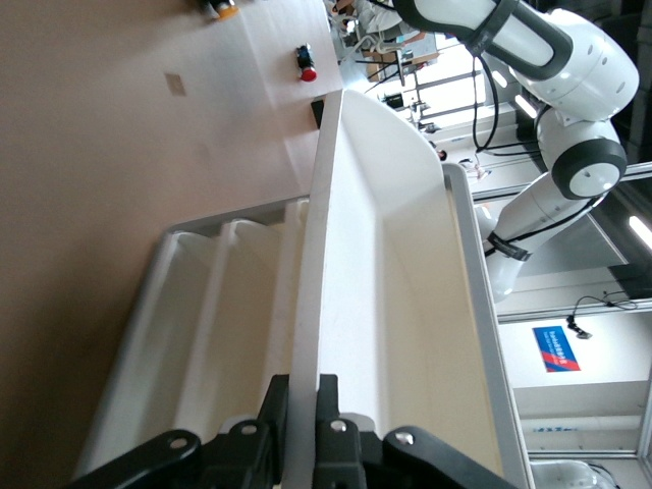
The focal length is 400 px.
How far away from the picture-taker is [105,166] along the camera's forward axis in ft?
1.093

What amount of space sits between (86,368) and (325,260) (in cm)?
22.7

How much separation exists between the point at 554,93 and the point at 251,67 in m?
0.457

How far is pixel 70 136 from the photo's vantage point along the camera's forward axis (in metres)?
0.306

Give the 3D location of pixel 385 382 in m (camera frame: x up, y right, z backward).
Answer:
(-0.089, 0.037, -0.262)

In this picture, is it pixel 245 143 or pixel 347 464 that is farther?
pixel 245 143

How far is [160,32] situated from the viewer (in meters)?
0.433

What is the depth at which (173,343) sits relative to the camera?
1.079 feet

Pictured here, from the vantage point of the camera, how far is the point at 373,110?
0.266 meters

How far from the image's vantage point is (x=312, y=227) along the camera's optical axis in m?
0.183

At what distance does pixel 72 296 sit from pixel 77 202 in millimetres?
74

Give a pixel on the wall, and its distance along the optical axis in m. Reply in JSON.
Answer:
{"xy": [307, 307], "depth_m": 0.162}

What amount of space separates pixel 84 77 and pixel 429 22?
33.1cm

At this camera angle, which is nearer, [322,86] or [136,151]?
[136,151]

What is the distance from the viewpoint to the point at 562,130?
57.7 cm

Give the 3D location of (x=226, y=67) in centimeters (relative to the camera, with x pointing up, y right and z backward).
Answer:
(26.2, -14.8, -56.8)

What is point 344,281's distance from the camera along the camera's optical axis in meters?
0.248

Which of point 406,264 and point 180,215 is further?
point 180,215
